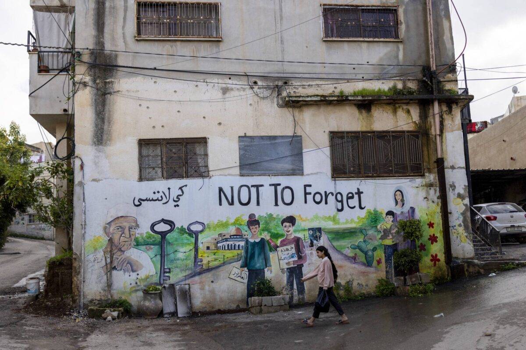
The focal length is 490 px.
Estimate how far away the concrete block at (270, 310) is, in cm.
1042.2
